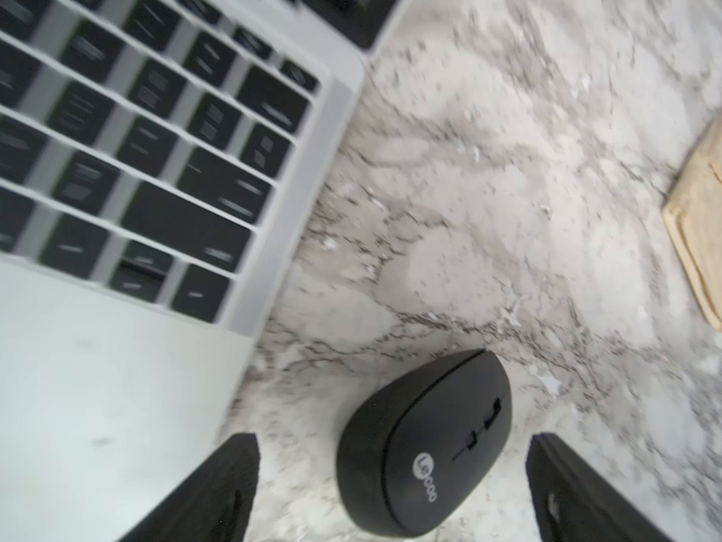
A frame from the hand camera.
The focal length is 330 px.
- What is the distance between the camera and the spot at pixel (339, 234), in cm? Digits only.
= 14.9
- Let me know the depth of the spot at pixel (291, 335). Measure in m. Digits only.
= 0.142
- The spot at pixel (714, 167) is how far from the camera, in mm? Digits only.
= 262
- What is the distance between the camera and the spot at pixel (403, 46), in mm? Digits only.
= 158
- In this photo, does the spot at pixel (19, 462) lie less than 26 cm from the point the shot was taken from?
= yes
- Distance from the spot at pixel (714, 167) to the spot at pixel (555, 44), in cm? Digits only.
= 20.1
